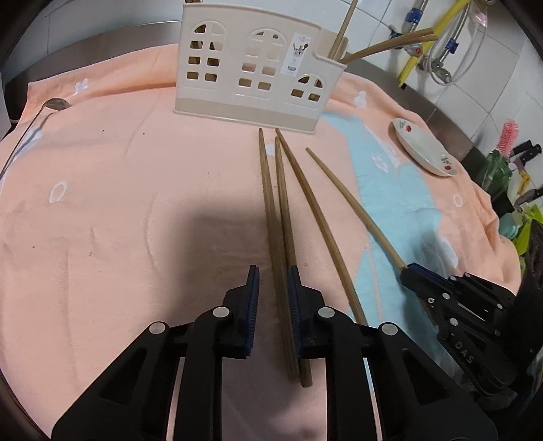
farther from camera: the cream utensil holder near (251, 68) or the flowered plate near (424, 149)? The flowered plate
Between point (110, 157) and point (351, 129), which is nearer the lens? Point (110, 157)
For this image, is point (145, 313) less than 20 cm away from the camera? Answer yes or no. Yes
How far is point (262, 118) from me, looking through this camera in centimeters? Approximately 23.5 cm
